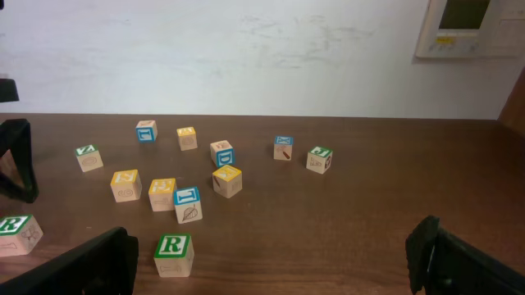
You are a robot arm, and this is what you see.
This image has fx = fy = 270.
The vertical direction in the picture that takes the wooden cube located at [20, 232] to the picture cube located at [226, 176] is up.
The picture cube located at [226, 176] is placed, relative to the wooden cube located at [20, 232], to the right in this shot.
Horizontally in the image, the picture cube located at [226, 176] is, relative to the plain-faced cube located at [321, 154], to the left.
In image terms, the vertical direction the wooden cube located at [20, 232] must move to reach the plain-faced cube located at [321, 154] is up.
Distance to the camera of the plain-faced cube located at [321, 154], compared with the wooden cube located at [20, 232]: farther.
